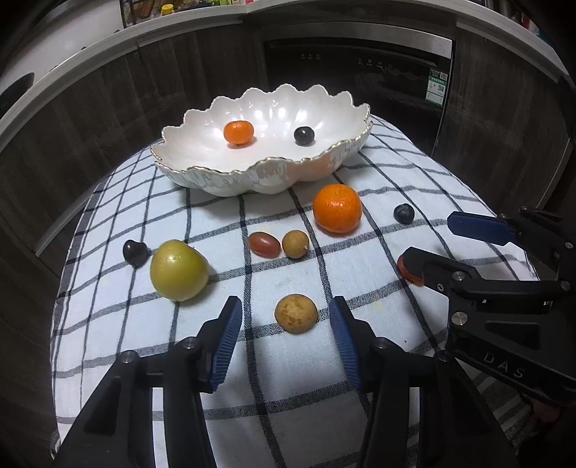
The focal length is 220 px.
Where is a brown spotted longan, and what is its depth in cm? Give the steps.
Pixel: (295, 313)
Endpoints: (279, 325), (313, 302)
Size in pixels = sqrt((313 - 279)**2 + (325 - 302)**2) = 41 px
Real size ~ 2.7 cm
Distance from the camera = focal length * real size / size in pixels = 220 * 2.7 / 41 = 14.5 cm
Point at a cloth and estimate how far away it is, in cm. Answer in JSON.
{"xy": [251, 377], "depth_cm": 12.7}
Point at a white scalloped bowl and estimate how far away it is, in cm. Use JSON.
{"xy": [202, 169], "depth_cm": 16.4}
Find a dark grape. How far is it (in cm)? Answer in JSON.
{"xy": [303, 135], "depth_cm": 27.8}
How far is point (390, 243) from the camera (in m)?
0.183
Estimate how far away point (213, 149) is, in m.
0.310
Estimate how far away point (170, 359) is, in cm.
6.6
